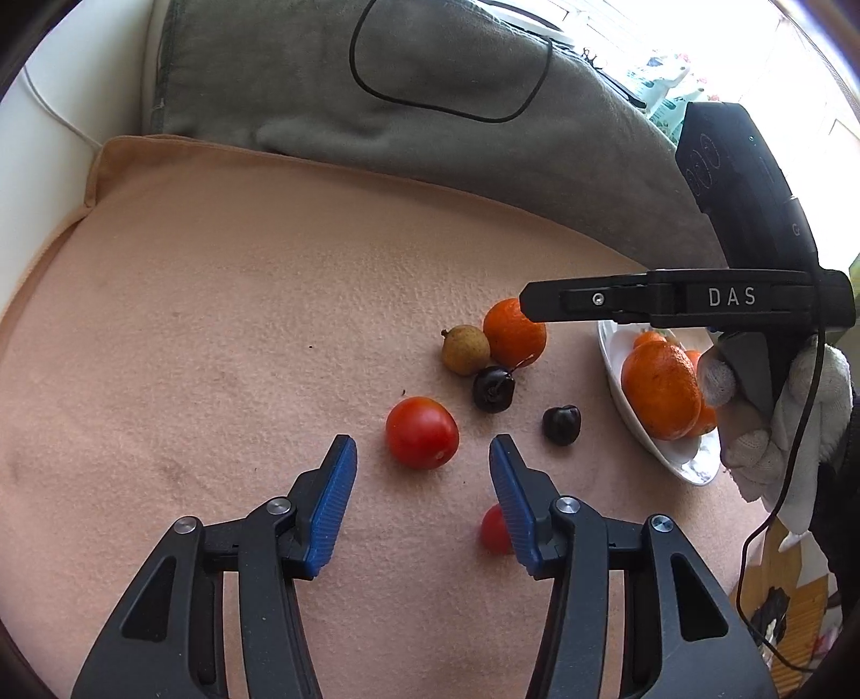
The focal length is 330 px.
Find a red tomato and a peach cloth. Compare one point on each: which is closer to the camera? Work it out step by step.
Red tomato: at (422, 435), depth ≈ 13.0 cm
Peach cloth: at (231, 309), depth ≈ 15.2 cm
Comparison: 13.0 < 15.2
Answer: red tomato
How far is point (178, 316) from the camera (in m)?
0.137
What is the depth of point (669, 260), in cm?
39.3
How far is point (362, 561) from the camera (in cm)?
10.9
